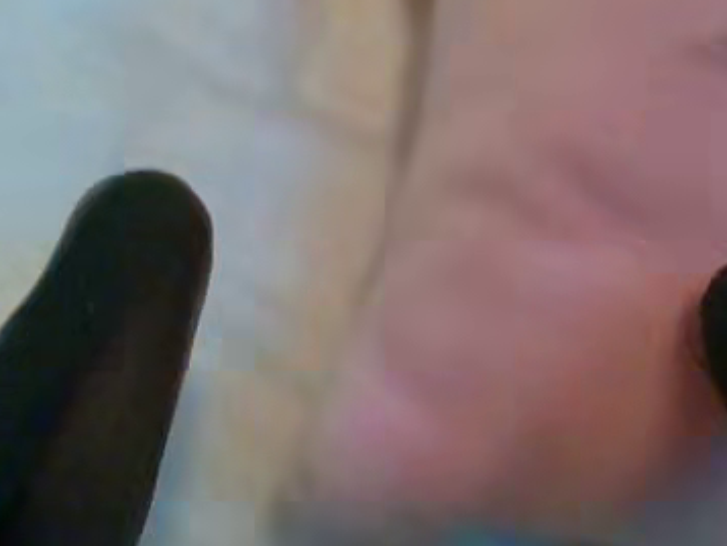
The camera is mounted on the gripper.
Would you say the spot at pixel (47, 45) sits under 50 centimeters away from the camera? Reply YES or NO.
YES
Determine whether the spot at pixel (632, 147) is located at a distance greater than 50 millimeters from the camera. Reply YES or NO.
YES
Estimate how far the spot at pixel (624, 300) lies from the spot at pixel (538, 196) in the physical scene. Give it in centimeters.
I get 1.9 centimeters.
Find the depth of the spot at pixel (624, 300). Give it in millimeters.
The depth is 113 millimeters.
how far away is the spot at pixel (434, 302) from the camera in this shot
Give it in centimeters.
Depth: 12.6 centimeters.
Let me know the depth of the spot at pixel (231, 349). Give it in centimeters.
The depth is 16.2 centimeters.
